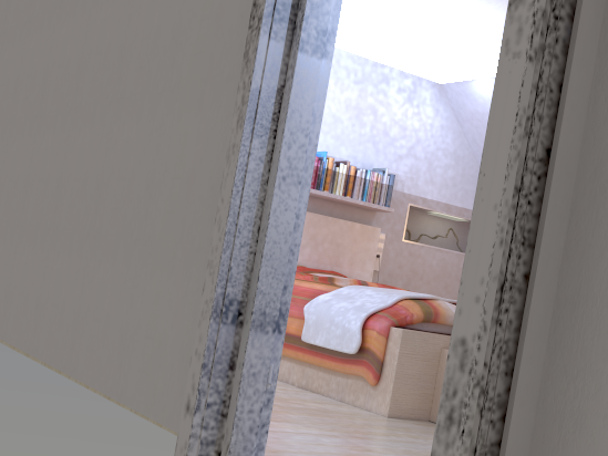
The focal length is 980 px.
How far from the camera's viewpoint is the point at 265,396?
7.79ft

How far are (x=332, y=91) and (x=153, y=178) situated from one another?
4.09m

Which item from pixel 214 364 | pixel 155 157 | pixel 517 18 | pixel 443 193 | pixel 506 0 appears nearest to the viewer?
pixel 517 18

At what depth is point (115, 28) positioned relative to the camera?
387 centimetres

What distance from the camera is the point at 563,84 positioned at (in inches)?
63.7

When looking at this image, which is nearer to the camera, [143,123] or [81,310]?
[143,123]

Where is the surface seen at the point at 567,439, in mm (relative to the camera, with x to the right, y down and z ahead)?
(421, 339, 1526)

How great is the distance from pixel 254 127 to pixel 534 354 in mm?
1020

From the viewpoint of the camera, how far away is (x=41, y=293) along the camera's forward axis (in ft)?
13.5

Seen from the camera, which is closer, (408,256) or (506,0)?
(506,0)

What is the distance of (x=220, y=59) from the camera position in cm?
297

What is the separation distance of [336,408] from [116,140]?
4.34ft

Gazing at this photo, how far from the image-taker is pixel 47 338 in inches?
156

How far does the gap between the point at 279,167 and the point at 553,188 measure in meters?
0.89

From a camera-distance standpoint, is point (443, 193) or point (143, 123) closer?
point (143, 123)

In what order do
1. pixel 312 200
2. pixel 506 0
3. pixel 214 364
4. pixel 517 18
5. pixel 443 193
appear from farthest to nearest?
1. pixel 443 193
2. pixel 312 200
3. pixel 506 0
4. pixel 214 364
5. pixel 517 18

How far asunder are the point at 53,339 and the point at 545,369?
2665 millimetres

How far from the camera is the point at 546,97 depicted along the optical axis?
162cm

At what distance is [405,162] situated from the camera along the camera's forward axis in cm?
756

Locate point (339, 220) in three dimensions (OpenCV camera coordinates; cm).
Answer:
(26, -5, 716)

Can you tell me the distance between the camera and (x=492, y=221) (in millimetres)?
1521

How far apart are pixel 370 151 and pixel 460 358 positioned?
5.93 meters

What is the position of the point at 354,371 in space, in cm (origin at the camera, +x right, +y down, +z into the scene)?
(21, 60, 406)
